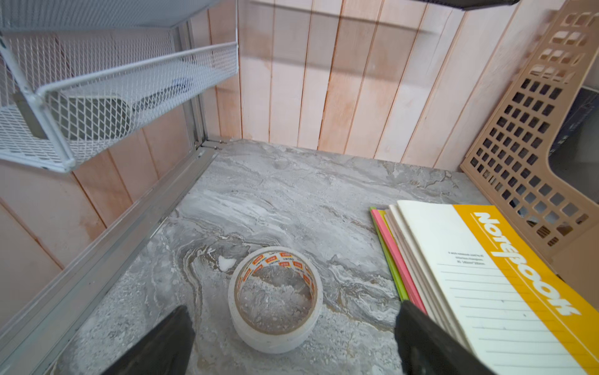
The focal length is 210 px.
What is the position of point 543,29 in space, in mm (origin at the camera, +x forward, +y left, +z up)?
(353, -419, 255)

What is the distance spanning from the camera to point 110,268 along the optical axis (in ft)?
0.762

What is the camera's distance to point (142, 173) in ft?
1.107

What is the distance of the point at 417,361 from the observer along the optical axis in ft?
0.263

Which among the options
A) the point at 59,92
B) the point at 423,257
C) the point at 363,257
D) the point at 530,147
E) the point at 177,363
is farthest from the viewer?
the point at 530,147

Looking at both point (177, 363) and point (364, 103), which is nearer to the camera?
point (177, 363)

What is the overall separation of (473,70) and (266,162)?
42.2 centimetres

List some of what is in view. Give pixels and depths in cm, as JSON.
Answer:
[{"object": "notebook", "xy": [485, 276], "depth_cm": 21.6}, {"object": "table", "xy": [291, 195], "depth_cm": 35.0}, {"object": "tape roll", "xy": [275, 305], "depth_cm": 21.7}]

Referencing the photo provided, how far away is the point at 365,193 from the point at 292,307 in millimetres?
232

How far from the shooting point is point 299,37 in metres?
0.385

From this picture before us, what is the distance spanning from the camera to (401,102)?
0.430 m

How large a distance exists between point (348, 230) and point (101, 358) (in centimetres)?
28.2

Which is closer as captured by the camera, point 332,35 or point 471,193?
point 332,35

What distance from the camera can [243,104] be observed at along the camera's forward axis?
1.505 feet

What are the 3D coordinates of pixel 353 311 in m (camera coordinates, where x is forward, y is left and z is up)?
(0.219, -0.062, -0.117)

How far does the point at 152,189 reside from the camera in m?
0.347

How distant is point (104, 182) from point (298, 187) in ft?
0.906

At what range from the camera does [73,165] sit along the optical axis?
13.7 cm
